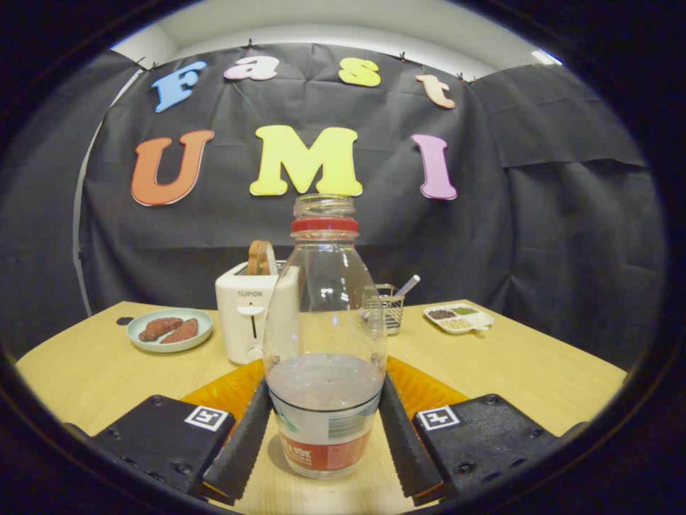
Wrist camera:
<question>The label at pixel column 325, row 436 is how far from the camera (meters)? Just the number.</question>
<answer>0.083</answer>
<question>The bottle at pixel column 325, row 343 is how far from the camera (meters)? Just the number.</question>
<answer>0.089</answer>
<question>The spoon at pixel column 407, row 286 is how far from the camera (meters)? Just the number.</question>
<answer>0.432</answer>
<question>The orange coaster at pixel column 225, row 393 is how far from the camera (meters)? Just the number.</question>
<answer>0.081</answer>
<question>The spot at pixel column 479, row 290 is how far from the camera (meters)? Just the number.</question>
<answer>0.834</answer>
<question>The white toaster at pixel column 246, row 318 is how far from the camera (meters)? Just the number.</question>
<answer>0.290</answer>
